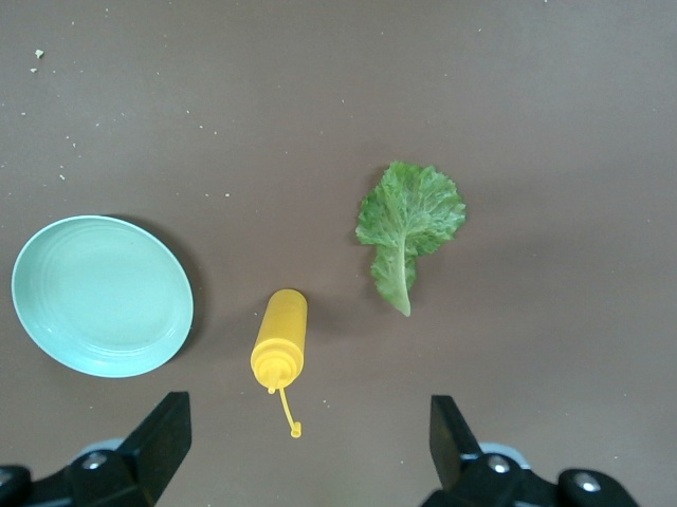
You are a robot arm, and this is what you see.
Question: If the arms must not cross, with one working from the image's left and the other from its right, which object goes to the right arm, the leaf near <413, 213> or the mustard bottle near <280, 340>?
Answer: the leaf

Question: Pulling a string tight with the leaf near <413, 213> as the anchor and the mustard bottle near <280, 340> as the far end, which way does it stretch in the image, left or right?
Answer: left

